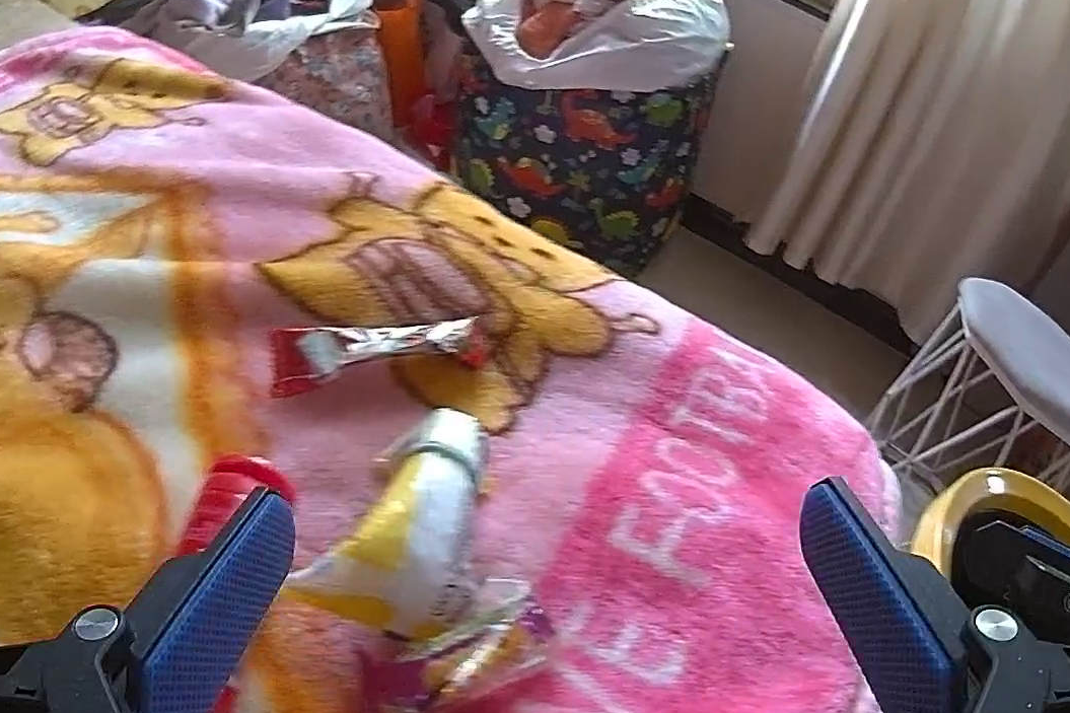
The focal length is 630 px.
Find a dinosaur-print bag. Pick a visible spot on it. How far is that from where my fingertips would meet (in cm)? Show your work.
Where the fingertips would meet: pixel (538, 488), depth ≈ 13.1 cm
Dinosaur-print bag: pixel (587, 166), depth ≈ 113.7 cm
Ahead = object depth − fingertip depth = 113.7 − 13.1 = 100.6 cm
Right of the fingertips ≈ 9.0 cm
Down from the fingertips ≈ -32.9 cm
Distance = √(ahead² + right² + down²) = √(100.6² + 9.0² + (-32.9)²) = 106.2 cm
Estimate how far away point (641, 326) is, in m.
0.366
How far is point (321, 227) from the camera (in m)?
0.347
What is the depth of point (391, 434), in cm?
26.3
